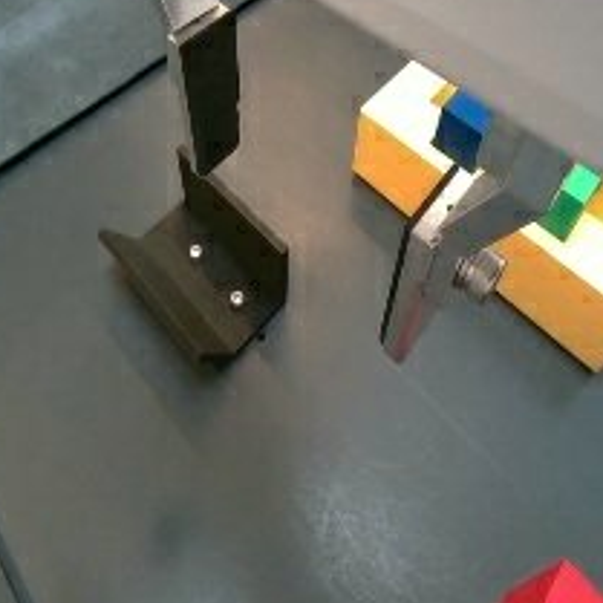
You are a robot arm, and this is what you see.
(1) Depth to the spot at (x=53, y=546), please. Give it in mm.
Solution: The spot at (x=53, y=546) sits 268 millimeters from the camera.
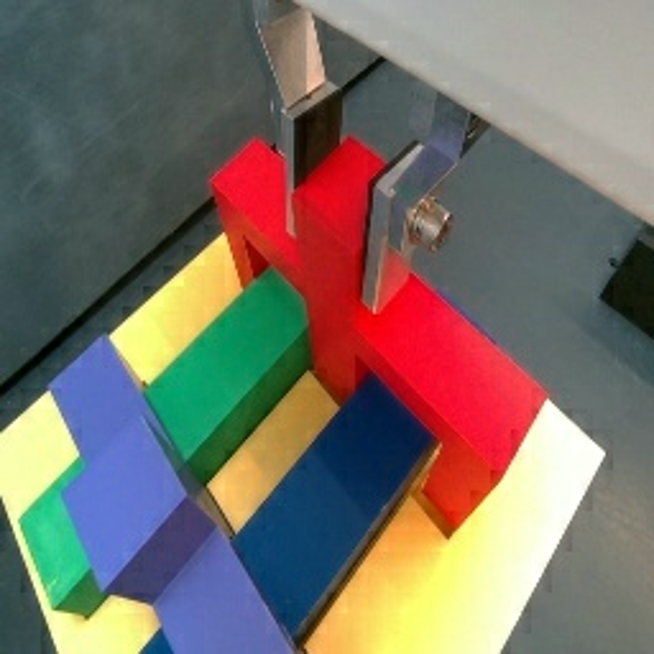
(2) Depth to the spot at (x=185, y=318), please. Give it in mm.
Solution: The spot at (x=185, y=318) sits 243 millimeters from the camera.
